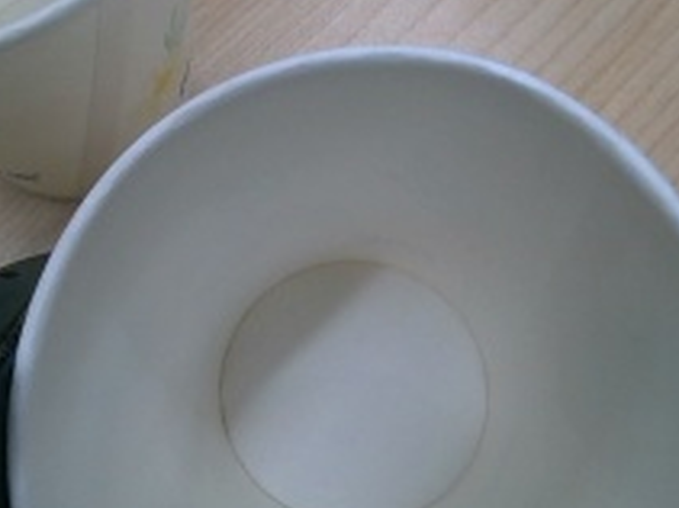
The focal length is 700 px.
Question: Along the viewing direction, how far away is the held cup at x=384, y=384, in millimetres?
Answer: 122

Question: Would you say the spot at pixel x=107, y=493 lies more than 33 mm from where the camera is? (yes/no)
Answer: yes

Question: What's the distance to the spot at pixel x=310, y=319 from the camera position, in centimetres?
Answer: 12.5

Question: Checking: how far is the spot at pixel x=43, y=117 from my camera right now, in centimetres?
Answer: 9.9

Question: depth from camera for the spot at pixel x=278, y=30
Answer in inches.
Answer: 6.6

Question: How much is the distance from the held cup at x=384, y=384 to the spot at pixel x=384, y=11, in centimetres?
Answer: 9.4

